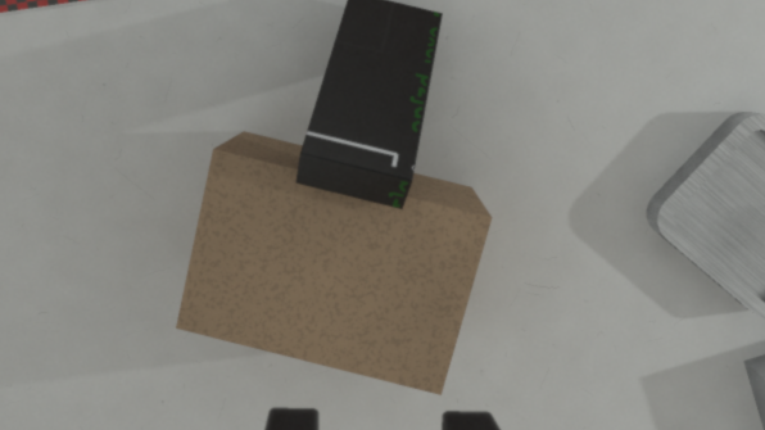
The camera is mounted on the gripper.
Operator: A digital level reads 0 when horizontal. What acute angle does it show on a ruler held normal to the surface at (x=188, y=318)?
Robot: 90 deg
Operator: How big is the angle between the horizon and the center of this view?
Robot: 78 deg
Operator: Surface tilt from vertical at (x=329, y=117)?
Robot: 42 deg
